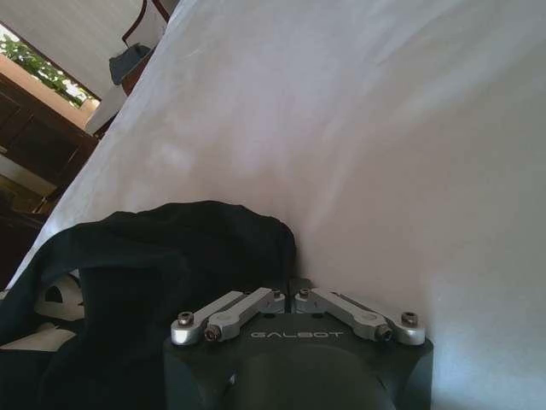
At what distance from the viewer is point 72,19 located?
129.42 inches

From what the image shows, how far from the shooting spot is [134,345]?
0.20m

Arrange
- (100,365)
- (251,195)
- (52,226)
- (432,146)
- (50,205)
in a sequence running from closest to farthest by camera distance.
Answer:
1. (432,146)
2. (100,365)
3. (251,195)
4. (52,226)
5. (50,205)

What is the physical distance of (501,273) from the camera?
0.383ft

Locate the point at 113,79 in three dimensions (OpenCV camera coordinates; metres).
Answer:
(-1.586, -1.318, 3.375)

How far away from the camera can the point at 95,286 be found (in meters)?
0.20

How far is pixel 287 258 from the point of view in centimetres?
19.0

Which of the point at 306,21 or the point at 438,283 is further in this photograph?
the point at 306,21

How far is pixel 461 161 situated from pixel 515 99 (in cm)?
3.5

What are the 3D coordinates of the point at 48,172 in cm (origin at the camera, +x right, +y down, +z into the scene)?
(-280.2, -44.8, 418.9)

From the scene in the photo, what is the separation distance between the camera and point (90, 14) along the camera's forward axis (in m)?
3.23

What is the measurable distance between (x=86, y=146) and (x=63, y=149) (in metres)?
0.29

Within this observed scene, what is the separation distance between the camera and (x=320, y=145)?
0.743 ft

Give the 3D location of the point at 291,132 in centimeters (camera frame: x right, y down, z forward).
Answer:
(1.7, -5.7, 25.4)

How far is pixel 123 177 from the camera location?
431mm

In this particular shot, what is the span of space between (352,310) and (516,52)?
0.487 ft

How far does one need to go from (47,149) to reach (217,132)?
15.757 ft

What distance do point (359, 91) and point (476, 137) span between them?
0.321 ft

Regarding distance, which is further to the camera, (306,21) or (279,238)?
(306,21)

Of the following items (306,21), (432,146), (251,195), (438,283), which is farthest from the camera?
(306,21)

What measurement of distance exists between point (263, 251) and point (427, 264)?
0.324 ft

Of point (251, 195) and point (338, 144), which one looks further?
point (251, 195)

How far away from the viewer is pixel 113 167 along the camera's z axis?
1.558 feet
